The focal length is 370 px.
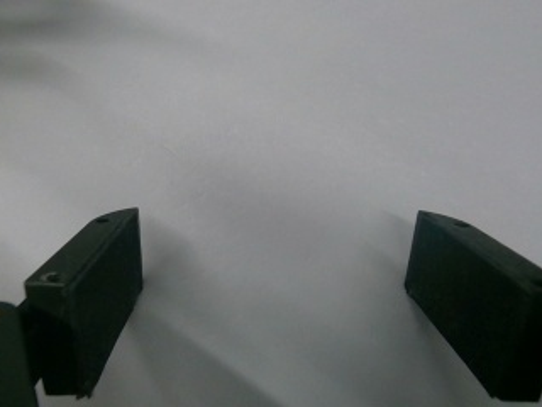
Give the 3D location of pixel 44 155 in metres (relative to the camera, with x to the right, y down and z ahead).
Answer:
(-0.076, -0.016, 0.117)

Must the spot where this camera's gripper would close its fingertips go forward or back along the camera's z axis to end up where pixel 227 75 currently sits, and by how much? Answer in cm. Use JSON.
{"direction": "forward", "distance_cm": 3.0}

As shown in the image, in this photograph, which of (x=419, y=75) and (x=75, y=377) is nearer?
(x=75, y=377)

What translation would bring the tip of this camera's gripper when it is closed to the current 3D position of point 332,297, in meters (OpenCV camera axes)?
(0.018, 0.019, -0.010)

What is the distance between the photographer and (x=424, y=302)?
8.6 centimetres

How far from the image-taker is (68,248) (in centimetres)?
6.6

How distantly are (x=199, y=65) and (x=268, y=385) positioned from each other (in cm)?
11.7

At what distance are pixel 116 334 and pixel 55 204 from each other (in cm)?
5.8

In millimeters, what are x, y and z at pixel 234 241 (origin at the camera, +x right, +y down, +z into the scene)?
(-11, 11, 108)

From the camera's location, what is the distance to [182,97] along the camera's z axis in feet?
0.443

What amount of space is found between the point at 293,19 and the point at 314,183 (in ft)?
0.280

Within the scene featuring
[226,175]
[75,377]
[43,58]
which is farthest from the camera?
[43,58]

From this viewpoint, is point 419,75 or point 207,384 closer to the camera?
point 207,384

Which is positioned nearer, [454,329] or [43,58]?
[454,329]

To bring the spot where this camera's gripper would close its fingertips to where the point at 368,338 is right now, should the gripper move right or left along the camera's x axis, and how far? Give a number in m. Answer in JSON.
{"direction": "right", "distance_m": 0.026}

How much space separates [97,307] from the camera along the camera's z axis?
0.064 m

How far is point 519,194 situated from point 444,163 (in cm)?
2.4

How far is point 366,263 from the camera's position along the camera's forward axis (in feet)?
0.355

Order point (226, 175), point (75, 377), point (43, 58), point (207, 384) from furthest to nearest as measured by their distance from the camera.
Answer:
1. point (43, 58)
2. point (226, 175)
3. point (207, 384)
4. point (75, 377)

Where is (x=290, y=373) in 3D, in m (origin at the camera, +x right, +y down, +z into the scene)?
(0.005, 0.042, 0.092)

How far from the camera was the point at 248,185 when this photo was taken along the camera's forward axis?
118mm

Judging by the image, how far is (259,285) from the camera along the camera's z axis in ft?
0.335

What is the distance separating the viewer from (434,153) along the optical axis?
0.429ft

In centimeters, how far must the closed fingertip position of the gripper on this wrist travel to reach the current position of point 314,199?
1.7

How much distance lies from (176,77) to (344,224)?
8.5cm

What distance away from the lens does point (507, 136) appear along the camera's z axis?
13.7 cm

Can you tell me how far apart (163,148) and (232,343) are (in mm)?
67
